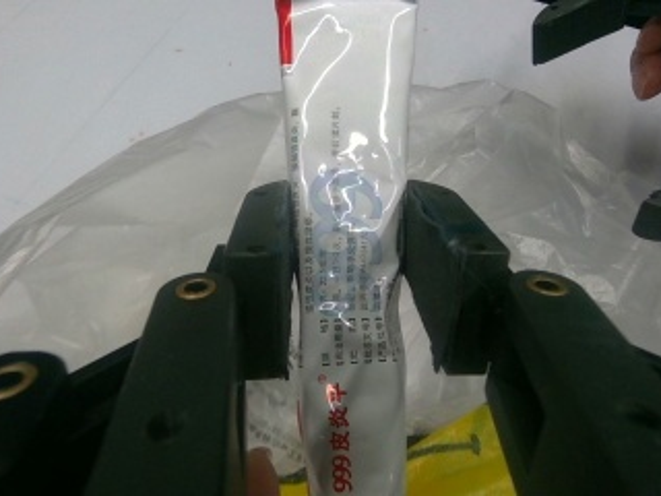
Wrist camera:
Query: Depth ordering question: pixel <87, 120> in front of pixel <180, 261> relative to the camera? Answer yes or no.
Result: No
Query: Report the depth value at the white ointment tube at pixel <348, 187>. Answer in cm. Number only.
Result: 9.9
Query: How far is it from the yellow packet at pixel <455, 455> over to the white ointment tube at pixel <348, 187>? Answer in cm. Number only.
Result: 11.0
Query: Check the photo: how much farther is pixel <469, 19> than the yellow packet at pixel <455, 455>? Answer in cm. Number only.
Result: 13.9
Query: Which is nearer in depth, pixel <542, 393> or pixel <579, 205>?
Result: pixel <542, 393>
